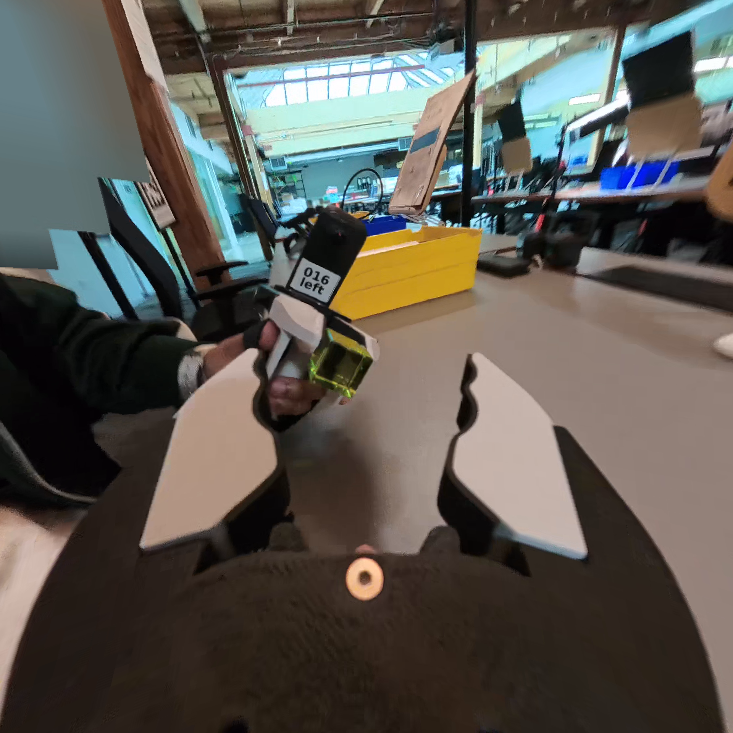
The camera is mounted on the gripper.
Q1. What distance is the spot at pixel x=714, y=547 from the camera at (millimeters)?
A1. 164

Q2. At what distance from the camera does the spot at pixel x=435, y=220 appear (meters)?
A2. 4.169

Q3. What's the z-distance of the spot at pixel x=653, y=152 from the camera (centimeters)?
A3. 152.6

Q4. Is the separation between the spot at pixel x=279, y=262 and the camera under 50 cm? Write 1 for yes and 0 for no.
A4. 0

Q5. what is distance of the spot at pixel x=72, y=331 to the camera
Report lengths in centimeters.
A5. 32.2

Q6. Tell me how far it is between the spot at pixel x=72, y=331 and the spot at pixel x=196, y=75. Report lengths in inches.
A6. 273.6

